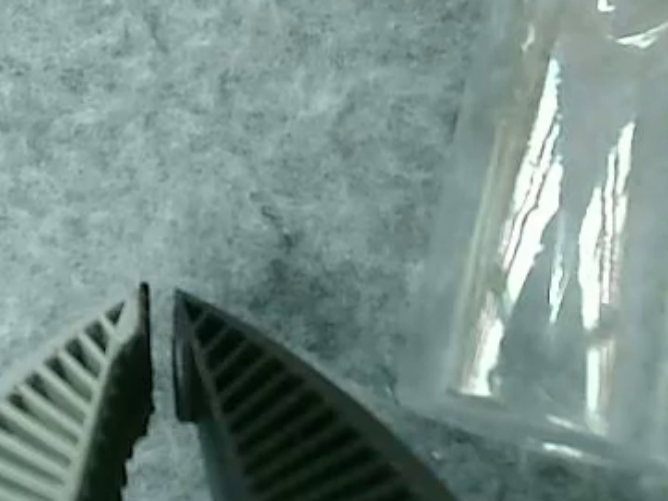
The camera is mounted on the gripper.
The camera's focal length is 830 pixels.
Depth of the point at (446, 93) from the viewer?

About 15.4 centimeters.

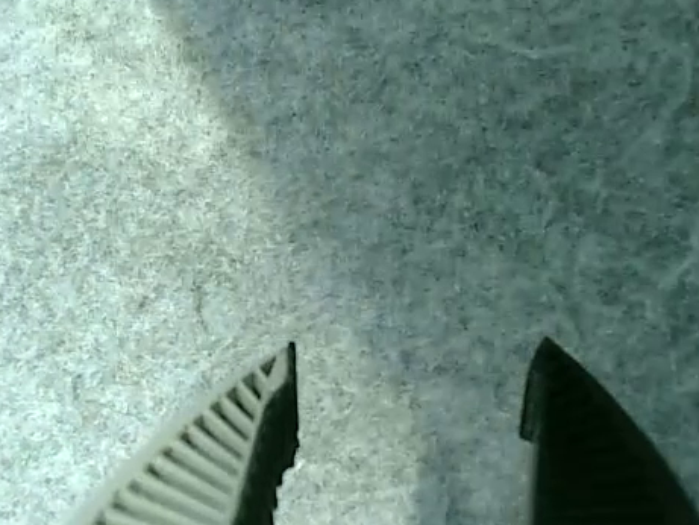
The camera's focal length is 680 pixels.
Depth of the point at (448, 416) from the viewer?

About 20.3 centimeters.

